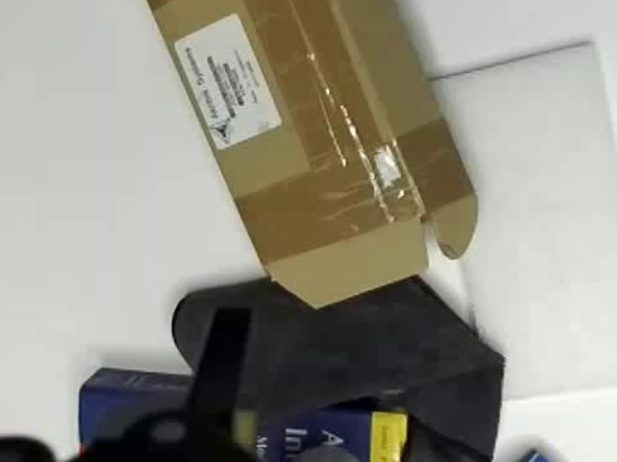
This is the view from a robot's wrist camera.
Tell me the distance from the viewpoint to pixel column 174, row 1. 60.1cm.
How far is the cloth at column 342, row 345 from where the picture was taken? Maybe 61.9cm.
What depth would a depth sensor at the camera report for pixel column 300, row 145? Approximately 59.5cm.
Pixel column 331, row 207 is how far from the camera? Approximately 59.7cm.
